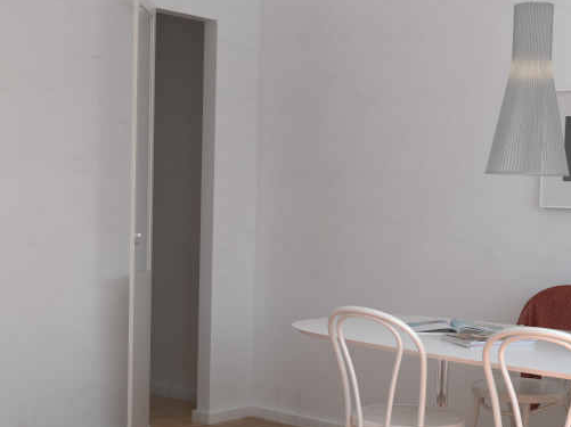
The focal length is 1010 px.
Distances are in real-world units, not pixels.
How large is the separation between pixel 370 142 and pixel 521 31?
5.97 ft

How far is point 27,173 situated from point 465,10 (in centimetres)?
218

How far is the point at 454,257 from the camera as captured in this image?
4.87 metres

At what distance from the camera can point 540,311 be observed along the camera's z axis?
4.32 meters

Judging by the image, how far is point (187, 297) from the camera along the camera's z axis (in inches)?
243

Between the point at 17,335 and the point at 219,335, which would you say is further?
the point at 219,335

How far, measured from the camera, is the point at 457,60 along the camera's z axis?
16.0ft

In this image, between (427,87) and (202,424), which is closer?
(427,87)

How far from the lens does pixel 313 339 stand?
5482 mm

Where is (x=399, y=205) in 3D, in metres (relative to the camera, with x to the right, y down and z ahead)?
(0.58, -0.04, 5.10)

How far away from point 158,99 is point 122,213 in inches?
57.2

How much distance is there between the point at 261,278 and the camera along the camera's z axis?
5.75 m

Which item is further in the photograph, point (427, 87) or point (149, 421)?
point (149, 421)

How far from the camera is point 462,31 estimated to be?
4854 mm

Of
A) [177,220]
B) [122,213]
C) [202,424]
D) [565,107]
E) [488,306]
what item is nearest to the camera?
[565,107]

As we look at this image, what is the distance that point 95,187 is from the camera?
496 centimetres

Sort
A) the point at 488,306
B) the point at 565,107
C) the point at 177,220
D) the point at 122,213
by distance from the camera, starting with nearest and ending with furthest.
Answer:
the point at 565,107 → the point at 488,306 → the point at 122,213 → the point at 177,220

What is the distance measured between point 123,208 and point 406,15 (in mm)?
1708

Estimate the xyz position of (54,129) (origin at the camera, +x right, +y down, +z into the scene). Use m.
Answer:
(-1.07, -0.39, 4.78)

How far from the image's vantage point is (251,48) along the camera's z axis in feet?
18.7

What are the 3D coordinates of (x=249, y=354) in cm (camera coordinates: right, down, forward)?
(-21, 81, 578)

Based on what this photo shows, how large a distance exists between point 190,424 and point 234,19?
223 centimetres

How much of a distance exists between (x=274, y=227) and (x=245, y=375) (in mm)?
867
